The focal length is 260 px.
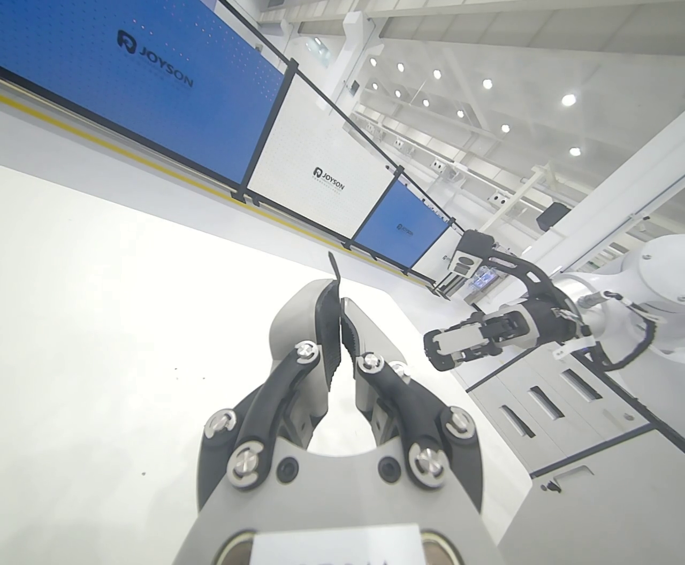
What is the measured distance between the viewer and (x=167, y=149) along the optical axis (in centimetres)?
169.8

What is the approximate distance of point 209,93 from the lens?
155.7cm

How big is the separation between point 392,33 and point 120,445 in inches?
270.06

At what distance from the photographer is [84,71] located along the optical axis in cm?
133.7

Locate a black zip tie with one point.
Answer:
(332,266)

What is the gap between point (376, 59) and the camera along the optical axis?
5297 mm

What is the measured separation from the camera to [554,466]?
2.643 feet

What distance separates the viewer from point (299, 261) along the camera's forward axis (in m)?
1.810

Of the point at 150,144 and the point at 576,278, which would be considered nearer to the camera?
the point at 576,278

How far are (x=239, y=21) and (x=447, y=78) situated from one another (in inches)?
182.58

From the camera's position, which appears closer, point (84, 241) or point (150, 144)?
point (84, 241)

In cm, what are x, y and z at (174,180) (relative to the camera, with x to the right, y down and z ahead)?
(-112.1, -79.8, 162.8)

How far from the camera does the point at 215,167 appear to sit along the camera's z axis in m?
1.847

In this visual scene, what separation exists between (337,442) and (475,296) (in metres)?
3.960

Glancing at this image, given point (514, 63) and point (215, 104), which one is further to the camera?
point (514, 63)

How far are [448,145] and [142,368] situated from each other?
6475 millimetres

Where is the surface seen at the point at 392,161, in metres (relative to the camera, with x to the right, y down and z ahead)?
(0.487, -1.256, 2.216)

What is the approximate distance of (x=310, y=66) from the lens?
5.197 meters
